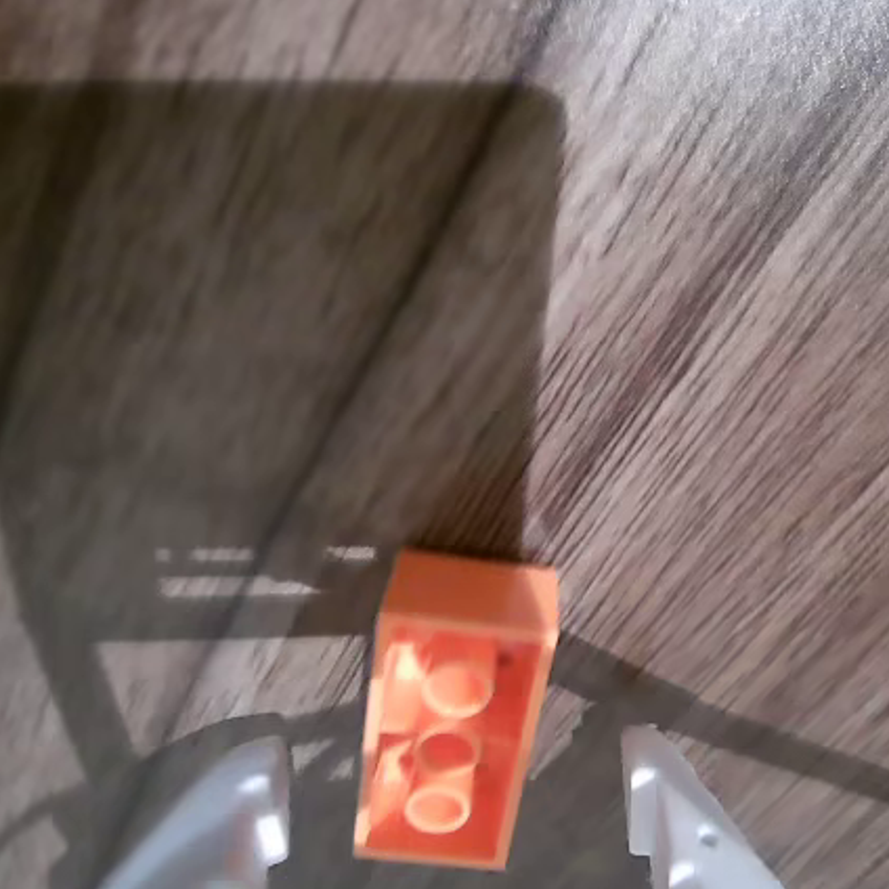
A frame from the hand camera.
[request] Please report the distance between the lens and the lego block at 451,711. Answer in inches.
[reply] About 2.7 in.
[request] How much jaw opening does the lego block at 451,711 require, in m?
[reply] About 0.016 m.
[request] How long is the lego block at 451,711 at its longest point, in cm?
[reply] About 3.3 cm.
